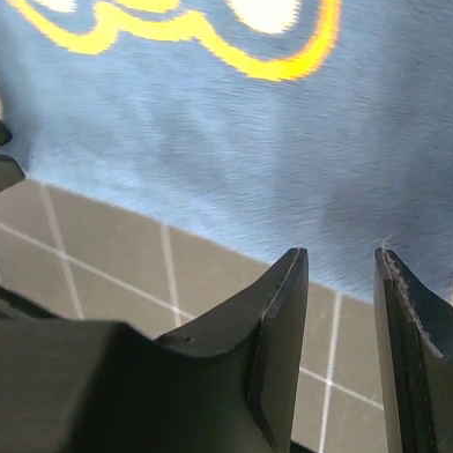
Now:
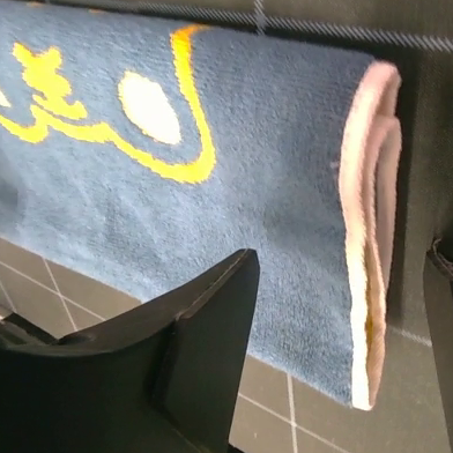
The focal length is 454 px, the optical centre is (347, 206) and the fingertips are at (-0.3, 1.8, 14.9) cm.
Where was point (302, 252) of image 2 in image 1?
[420, 149]
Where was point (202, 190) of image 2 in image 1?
[304, 85]
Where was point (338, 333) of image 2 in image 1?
[441, 250]
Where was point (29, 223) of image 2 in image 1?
[62, 152]
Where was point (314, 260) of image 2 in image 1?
[435, 157]
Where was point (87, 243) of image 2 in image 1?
[133, 168]
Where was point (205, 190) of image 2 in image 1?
[308, 85]
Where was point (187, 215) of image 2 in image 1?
[275, 121]
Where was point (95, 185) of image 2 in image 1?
[158, 98]
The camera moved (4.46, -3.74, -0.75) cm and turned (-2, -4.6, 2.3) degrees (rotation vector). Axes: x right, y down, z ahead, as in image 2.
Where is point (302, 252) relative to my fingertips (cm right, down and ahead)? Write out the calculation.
In image 1: (420, 149)
Lens distortion: small
With the camera's turn undone = (420, 149) rotated by (2, 4.6, -2.3) degrees = (456, 128)
Parallax in x = 456 - 302 = 154 px
Pixels from centre = 456 - 347 = 109 px
Depth = (focal length * move right - pixels from centre * move ahead) / parallax = (454 * 4.46 - 109 * (-0.75)) / 154 = (2024.84 - (-81.75)) / 154 = 2106.59 / 154 = 13.7 cm
Right of the camera = (x - centre x) * depth / focal length = (302 - 347) * 13.7 / 454 = -1.4 cm
Down from the camera = (y - centre y) * depth / focal length = (252 - 206) * 13.7 / 454 = 1.4 cm
From the fingertips = (right, down, depth) - fingertips = (-1.4, 1.4, 13.7) - (-0.3, 1.8, 14.9) = (-1.1, -0.4, -1.2) cm
Is that point where the fingertips would close? maybe
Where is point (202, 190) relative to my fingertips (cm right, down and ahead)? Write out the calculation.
In image 1: (304, 85)
Lens distortion: small
With the camera's turn undone = (304, 85) rotated by (2, 4.6, -2.3) degrees = (335, 70)
Parallax in x = 335 - 202 = 133 px
Pixels from centre = 335 - 347 = -12 px
Depth = (focal length * move right - pixels from centre * move ahead) / parallax = (454 * 4.46 - (-12) * (-0.75)) / 133 = (2024.84 - 9) / 133 = 2015.84 / 133 = 15.2 cm
Right of the camera = (x - centre x) * depth / focal length = (202 - 347) * 15.2 / 454 = -4.9 cm
Down from the camera = (y - centre y) * depth / focal length = (190 - 206) * 15.2 / 454 = -0.5 cm
From the fingertips = (right, down, depth) - fingertips = (-4.9, -0.5, 15.2) - (-0.3, 1.8, 14.9) = (-4.6, -2.3, 0.3) cm
Is that point where the fingertips would close? no
